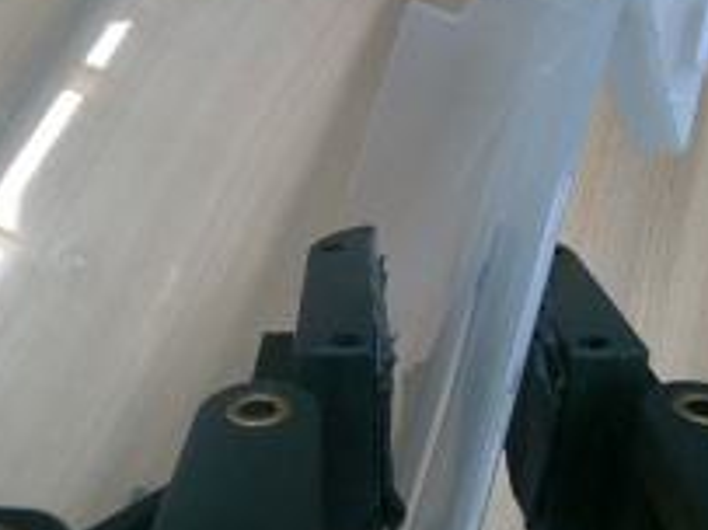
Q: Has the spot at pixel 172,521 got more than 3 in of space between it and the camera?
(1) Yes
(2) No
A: (2)
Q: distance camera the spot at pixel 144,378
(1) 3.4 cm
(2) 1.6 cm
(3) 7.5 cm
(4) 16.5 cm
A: (4)
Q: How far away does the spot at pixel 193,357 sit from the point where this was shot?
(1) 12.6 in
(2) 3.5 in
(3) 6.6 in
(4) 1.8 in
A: (3)
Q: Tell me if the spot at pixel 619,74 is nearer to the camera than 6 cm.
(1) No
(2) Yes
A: (1)
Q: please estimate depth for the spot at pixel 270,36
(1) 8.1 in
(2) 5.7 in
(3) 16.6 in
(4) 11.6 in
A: (1)
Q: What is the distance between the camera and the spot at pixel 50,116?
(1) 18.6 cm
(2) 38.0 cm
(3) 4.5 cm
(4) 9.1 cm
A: (1)
